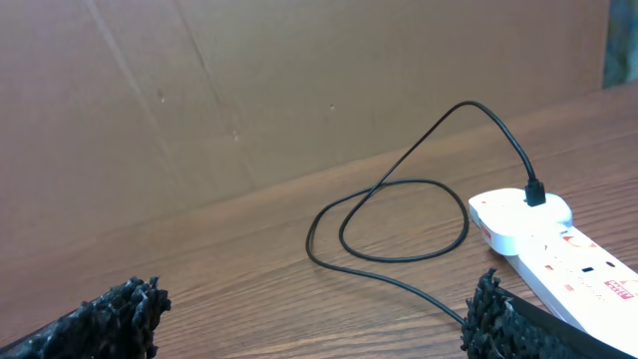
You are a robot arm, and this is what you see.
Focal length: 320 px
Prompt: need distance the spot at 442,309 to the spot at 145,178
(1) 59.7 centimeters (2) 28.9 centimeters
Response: 1

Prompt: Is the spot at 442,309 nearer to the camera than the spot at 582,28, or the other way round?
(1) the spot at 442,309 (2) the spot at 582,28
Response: 1

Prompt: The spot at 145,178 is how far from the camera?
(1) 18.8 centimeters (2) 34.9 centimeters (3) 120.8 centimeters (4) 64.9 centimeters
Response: 4

